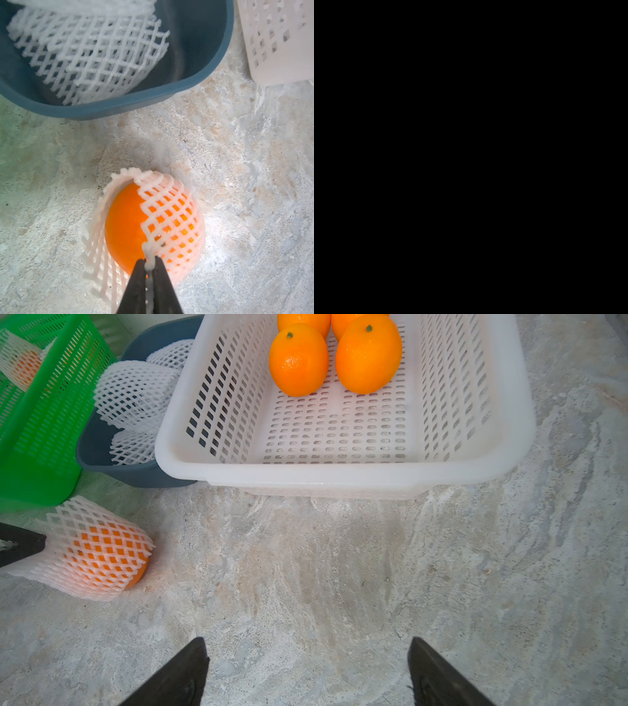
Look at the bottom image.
L/R of the white basket @ [339, 476] w.r.t. gripper ... right
the white basket @ [339, 476] vertical offset from gripper line, tool frame ... up 1.9 inches
the white basket @ [339, 476] forward separation from the gripper tips along the gripper's pointing direction ... 3.2 inches
